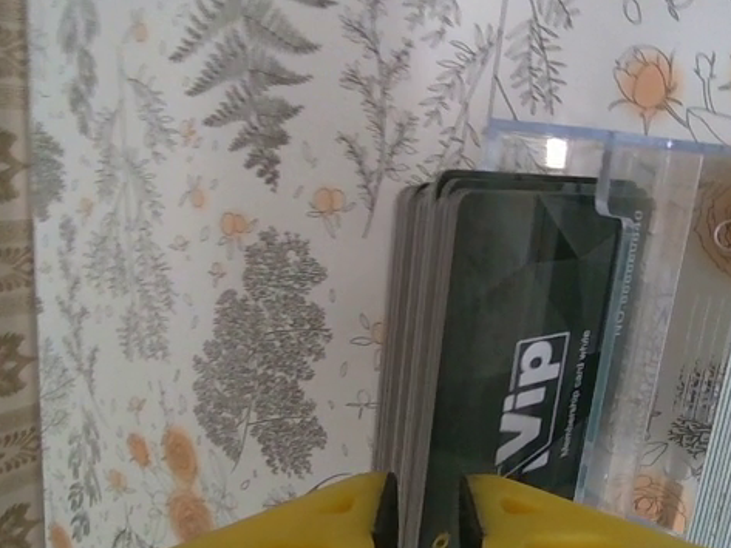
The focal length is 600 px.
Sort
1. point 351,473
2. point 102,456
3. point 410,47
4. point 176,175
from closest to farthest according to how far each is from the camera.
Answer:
1. point 410,47
2. point 351,473
3. point 176,175
4. point 102,456

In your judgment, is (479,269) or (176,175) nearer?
(479,269)

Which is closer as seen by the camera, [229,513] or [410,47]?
[410,47]

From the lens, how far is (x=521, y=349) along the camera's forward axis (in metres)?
0.11

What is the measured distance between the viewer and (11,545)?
1.586 ft

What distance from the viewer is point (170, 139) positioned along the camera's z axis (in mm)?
310

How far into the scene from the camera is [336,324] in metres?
0.27

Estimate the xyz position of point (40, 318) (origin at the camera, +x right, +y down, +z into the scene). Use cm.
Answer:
(-21.2, 3.0, 41.1)

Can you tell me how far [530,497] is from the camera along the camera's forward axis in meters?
0.08

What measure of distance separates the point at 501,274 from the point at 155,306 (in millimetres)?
275

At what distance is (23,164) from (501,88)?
1.154 feet

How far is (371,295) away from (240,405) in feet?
0.34

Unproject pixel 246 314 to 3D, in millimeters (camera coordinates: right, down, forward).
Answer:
(-57, 20, 298)

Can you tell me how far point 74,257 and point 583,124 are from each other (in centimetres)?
30.9

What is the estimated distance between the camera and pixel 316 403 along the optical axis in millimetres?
280

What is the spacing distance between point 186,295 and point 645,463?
0.23m

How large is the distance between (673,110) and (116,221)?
0.29 metres

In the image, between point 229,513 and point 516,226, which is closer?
point 516,226

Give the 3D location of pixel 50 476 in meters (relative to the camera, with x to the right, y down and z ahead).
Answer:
(-0.221, 0.143, 0.439)

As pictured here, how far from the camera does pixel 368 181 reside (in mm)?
245

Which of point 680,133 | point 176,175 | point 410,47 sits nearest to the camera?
point 680,133

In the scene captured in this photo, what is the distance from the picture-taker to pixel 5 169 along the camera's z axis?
414 mm

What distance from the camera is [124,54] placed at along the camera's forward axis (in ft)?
1.05
